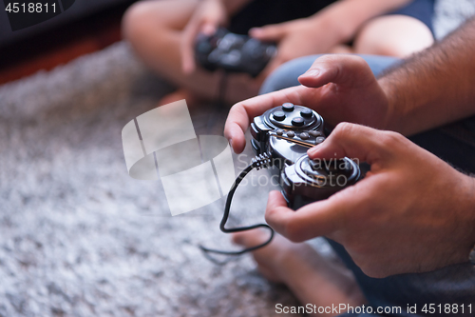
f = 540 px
Tell me the distance from the camera to the spot at pixel x=408, y=114. (Unit: cm) Number only. 75.7
Using depth, how far is the spot at pixel x=312, y=183 from the black game controller at x=293, y=158? (Unit: cm) Number only. 4.6
From this vantage point, how far off is the black game controller at x=293, y=158? (Unit: cm) Number only. 58.7
The spot at pixel x=312, y=183 — depth? (Unit: cm) Number only. 55.2
Range to the spot at pixel x=414, y=218? (Unit: cm) Number only. 57.0
What distance is there between the spot at pixel x=414, y=218 and the spot at pixel x=408, y=114? (Unit: cm) Number only. 23.1
Tell me how far into the scene the spot at pixel x=394, y=151 sits, measured from the camera. (Unit: cm) Number only. 55.0
